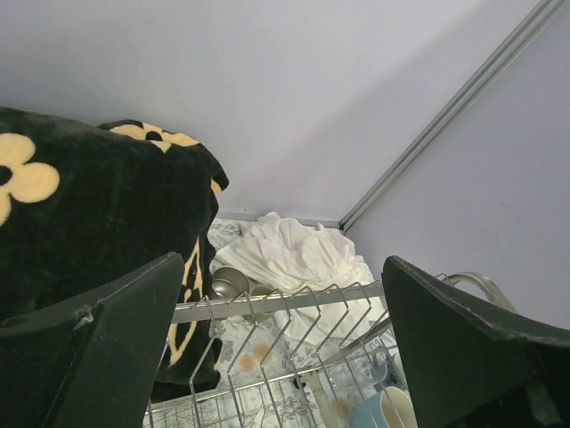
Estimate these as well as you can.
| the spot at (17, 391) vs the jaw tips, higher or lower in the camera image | lower |
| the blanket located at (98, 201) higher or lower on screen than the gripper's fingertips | higher |
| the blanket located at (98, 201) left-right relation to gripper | left |
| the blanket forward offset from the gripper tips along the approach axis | 7 inches |
